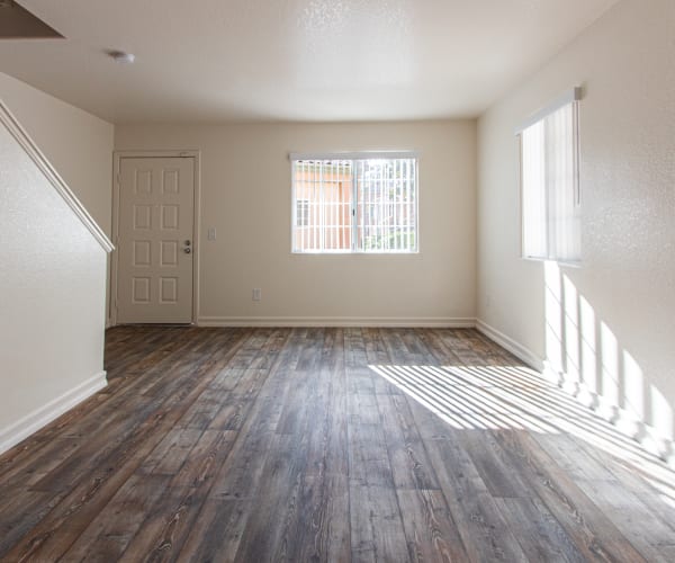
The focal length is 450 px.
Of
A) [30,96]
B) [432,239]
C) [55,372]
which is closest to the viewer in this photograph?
[55,372]

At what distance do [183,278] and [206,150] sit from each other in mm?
1565

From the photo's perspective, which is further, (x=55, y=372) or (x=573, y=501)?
(x=55, y=372)

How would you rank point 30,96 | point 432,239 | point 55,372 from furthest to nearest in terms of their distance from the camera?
point 432,239 > point 30,96 > point 55,372

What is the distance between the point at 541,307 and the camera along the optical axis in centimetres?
362

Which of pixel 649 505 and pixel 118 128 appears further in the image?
pixel 118 128

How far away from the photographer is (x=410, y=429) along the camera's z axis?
2.43 m

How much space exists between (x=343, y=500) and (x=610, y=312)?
1908mm

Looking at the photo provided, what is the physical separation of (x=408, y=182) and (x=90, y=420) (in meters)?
4.17

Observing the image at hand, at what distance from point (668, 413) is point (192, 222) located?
16.0 ft

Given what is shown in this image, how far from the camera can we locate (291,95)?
4352 millimetres

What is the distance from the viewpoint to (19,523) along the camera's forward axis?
1.58 meters

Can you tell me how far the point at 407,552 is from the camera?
144 centimetres

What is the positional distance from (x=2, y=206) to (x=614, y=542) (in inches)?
113

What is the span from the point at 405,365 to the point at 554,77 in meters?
2.49

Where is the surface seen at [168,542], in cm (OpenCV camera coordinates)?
(-55, 85, 148)

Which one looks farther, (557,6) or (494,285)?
(494,285)

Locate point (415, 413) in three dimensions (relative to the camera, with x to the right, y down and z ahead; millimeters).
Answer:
(457, 773, 2658)

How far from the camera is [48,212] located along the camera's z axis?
253 centimetres

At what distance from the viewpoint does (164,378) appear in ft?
11.0

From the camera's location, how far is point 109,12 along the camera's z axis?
110 inches

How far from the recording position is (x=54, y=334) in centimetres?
259

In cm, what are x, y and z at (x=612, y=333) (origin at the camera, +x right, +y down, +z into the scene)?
(158, 30, 261)
